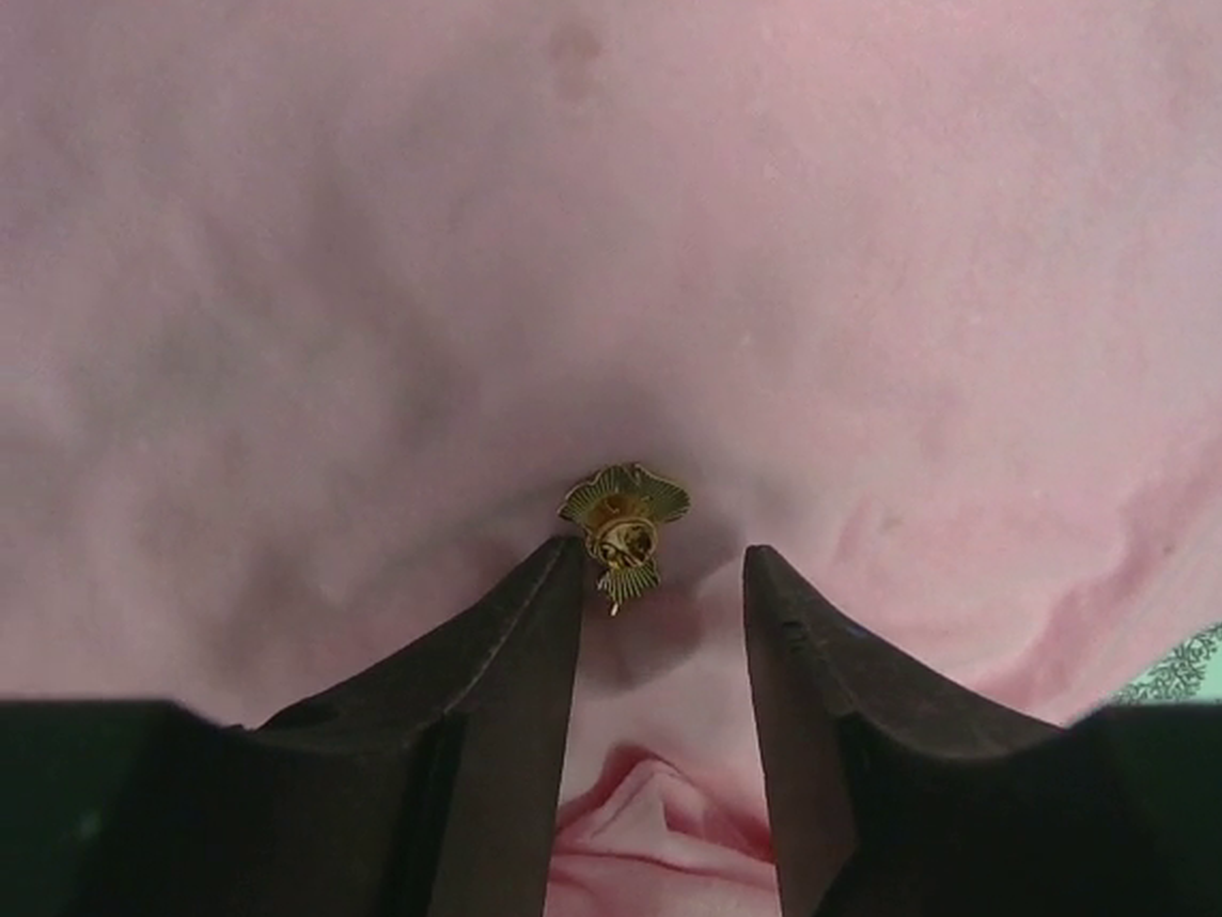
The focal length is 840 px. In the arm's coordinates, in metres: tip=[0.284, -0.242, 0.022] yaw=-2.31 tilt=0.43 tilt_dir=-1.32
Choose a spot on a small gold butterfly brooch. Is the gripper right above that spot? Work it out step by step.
Small gold butterfly brooch: pixel (620, 505)
Going straight down, the gripper lands at: (659, 560)
Gap right in the picture ≈ -0.007 m
Gap up in the picture ≈ 0.012 m
Picture right, in the arm's axes = (cos(yaw), sin(yaw)) = (cos(-2.31), sin(-2.31)) = (-0.674, -0.739)
Picture up, in the arm's axes = (-sin(yaw), cos(yaw)) = (0.739, -0.674)
Move = gap right × picture right + gap up × picture up = -0.007 × (-0.674, -0.739) + 0.012 × (0.739, -0.674) = (0.014, -0.003) m
Target = tip + move = (0.284, -0.242) + (0.014, -0.003) = (0.298, -0.245) m
Length of the move = √(0.014² + (-0.003)²) = 0.014 m
Lined up (within 0.02 m)? 0.014 < 0.02, so yes
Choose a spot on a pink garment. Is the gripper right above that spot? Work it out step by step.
Pink garment: pixel (951, 249)
Going straight down, the gripper lands at: (659, 560)
Gap right in the picture ≈ 0.048 m
Gap up in the picture ≈ 0.052 m
Picture right, in the arm's axes = (cos(yaw), sin(yaw)) = (cos(-2.31), sin(-2.31)) = (-0.674, -0.739)
Picture up, in the arm's axes = (-sin(yaw), cos(yaw)) = (0.739, -0.674)
Move = gap right × picture right + gap up × picture up = 0.048 × (-0.674, -0.739) + 0.052 × (0.739, -0.674) = (0.006, -0.071) m
Target = tip + move = (0.284, -0.242) + (0.006, -0.071) = (0.290, -0.313) m
Length of the move = √(0.006² + (-0.071)²) = 0.071 m
Lined up (within 0.02 m)? 0.071 ≥ 0.02, so no
